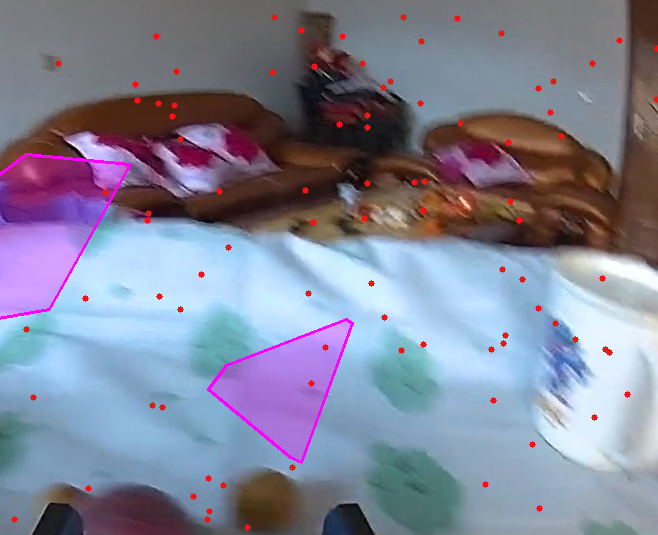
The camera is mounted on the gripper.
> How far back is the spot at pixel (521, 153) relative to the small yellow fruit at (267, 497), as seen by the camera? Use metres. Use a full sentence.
The extra depth of the spot at pixel (521, 153) over the small yellow fruit at (267, 497) is 3.305 m.
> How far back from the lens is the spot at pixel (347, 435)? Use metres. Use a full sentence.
Looking through the camera, the spot at pixel (347, 435) is about 0.288 m away.
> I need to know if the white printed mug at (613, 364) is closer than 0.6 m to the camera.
Yep
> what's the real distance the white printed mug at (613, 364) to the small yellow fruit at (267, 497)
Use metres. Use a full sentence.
Taking depth into account, the white printed mug at (613, 364) and the small yellow fruit at (267, 497) are 0.183 m apart.
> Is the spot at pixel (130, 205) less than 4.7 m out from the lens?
Yep
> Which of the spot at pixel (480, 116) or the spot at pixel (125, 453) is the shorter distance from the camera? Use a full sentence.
Between the spot at pixel (480, 116) and the spot at pixel (125, 453), the one more in the foreground is the spot at pixel (125, 453).
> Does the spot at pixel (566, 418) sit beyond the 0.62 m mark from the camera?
Nope
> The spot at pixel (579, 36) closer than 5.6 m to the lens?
Yep
